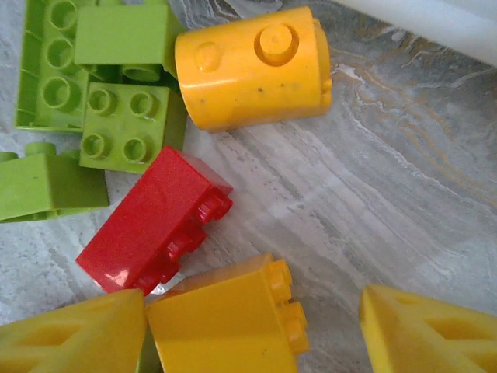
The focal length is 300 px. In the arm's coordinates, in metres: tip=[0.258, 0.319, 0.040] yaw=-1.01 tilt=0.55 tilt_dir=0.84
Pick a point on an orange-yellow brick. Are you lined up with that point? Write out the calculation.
Orange-yellow brick: at (221, 311)
Where the gripper would land: (252, 301)
Error right in the image ≈ -0.008 m
Error up in the image ≈ -0.002 m
Image right, in the arm's axes = (cos(yaw), sin(yaw)) = (cos(-1.01), sin(-1.01)) = (0.532, -0.847)
Image up, in the arm's axes = (-sin(yaw), cos(yaw)) = (0.847, 0.532)
Move = error right × image right + error up × image up = -0.008 × (0.532, -0.847) + (-0.002) × (0.847, 0.532) = (-0.006, 0.006) m
Target = tip + move = (0.258, 0.319) + (-0.006, 0.006) = (0.252, 0.325) m
Length of the move = √((-0.006)² + 0.006²) = 0.008 m
Lined up (within 0.02 m)? 0.008 < 0.02, so yes
